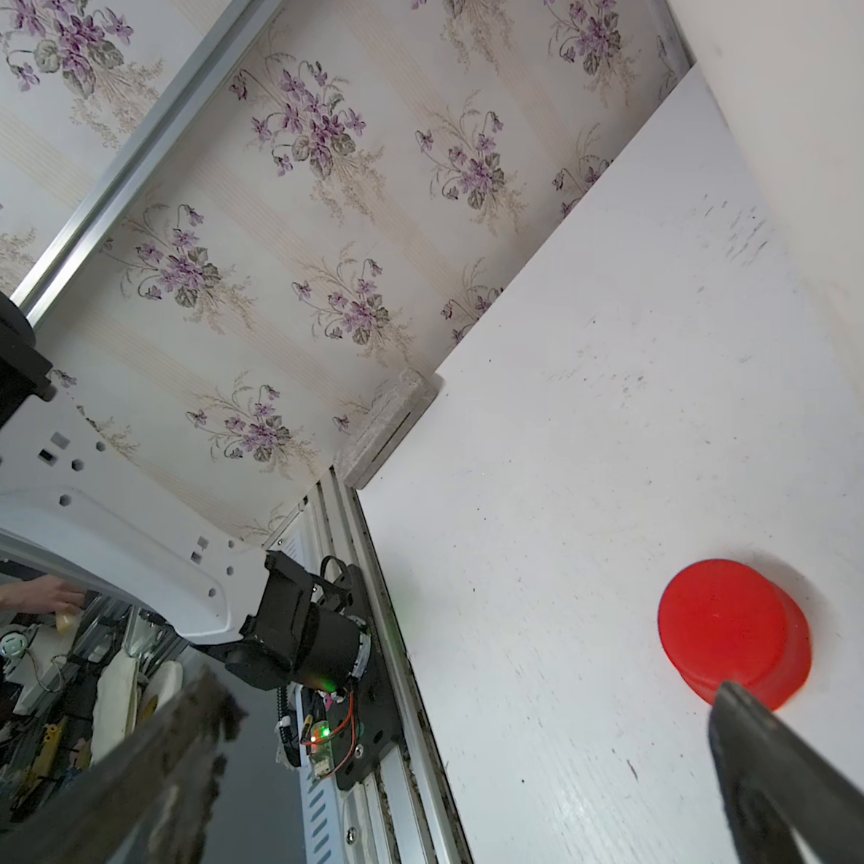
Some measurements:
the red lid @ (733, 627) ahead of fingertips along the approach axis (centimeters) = 12.2
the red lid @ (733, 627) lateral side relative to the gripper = right
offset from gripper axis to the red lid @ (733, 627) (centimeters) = 13.9 to the right, 11.0 down
